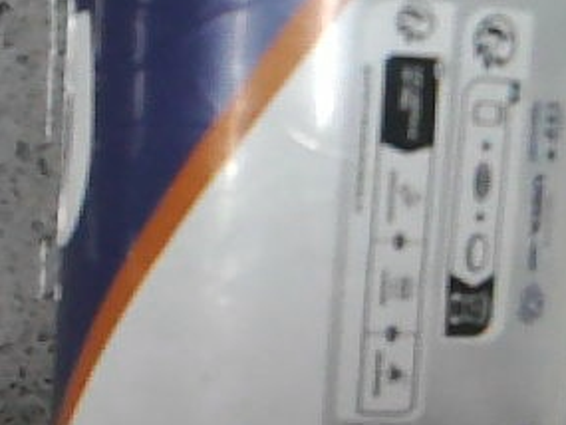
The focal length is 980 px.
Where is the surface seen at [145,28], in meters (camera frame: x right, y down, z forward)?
(-0.015, -0.020, 0.108)

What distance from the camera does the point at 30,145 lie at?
0.163 m

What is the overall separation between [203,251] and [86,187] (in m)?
0.019

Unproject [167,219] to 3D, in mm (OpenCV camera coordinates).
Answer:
(-13, 1, 107)

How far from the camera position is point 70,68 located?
0.396 ft

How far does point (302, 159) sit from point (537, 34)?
0.101 feet

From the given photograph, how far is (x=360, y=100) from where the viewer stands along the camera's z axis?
0.342 ft

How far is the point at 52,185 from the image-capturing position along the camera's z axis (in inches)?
6.47

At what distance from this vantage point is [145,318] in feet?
0.355

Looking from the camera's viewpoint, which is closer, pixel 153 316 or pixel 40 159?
pixel 153 316

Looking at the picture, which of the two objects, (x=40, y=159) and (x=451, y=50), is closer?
(x=451, y=50)

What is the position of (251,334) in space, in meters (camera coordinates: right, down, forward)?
(-0.003, 0.013, 0.105)

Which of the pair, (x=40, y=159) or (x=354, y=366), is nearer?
(x=354, y=366)

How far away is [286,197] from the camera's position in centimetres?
10.4

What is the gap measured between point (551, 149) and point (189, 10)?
0.044 metres

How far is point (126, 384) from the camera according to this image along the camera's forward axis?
10.9 cm

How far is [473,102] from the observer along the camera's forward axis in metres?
0.108

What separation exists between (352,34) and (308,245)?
2.3cm

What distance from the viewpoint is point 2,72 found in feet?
0.529

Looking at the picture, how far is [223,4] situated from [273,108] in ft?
0.040
